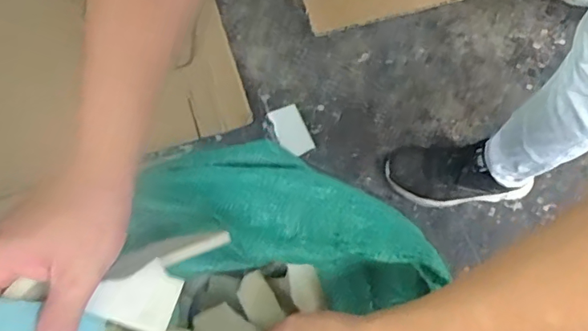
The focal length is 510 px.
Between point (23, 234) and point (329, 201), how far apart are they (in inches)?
9.09

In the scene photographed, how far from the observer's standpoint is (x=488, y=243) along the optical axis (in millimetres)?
953

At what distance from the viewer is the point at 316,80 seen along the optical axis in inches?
43.26

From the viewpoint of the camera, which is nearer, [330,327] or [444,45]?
[330,327]

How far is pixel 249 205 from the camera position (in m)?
0.48

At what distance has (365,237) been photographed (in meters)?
0.43

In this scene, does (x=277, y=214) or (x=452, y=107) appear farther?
(x=452, y=107)

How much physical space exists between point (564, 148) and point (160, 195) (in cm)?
56.0

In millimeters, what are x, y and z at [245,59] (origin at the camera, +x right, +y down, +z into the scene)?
(-101, -228, 1120)

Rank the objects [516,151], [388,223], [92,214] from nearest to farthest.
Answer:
[92,214], [388,223], [516,151]

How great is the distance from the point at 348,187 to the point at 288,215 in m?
0.07

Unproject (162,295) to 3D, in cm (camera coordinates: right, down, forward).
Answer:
(-10.0, 10.1, 40.1)

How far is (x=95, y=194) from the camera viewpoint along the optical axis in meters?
0.35

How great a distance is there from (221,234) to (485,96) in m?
0.81

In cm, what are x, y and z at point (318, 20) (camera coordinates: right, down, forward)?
(5.1, -28.1, 99.7)

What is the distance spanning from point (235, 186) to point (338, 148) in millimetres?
571

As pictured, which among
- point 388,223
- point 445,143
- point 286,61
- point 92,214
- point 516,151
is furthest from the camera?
point 286,61

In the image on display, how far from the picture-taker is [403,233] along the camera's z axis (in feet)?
1.36

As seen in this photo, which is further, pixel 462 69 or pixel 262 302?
pixel 462 69

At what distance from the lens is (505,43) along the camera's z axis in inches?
43.98

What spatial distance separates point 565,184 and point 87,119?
0.92 meters

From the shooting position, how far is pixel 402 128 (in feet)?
3.41

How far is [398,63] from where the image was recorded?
1.11 metres
